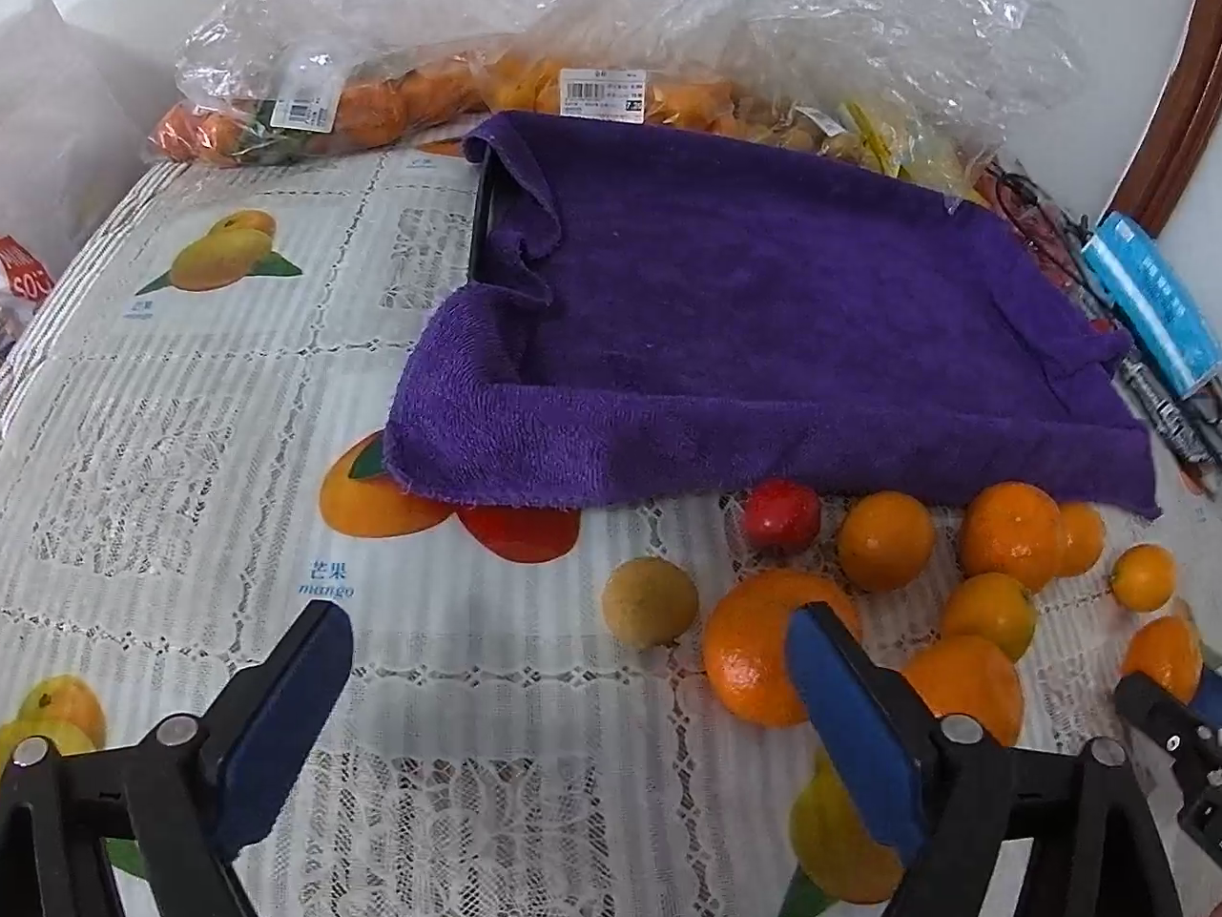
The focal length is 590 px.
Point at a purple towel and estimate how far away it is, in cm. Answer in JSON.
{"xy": [694, 311], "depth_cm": 23.6}
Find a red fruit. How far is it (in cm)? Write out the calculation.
Pixel: (779, 510)
Edge pixels: (781, 479), (781, 552)
Apparent size = 552 - 479 = 73 px
Physical size ≈ 2.2 cm
Depth = focal length * physical size / apparent size = 590 * 2.2 / 73 = 17.8 cm
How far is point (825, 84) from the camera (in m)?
0.32
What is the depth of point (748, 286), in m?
0.25
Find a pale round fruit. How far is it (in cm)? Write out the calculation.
Pixel: (647, 595)
Edge pixels: (602, 611), (697, 590)
Apparent size = sqrt((697 - 602)^2 + (611 - 590)^2) = 97 px
Physical size ≈ 2.6 cm
Depth = focal length * physical size / apparent size = 590 * 2.6 / 97 = 15.8 cm
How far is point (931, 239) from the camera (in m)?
0.32
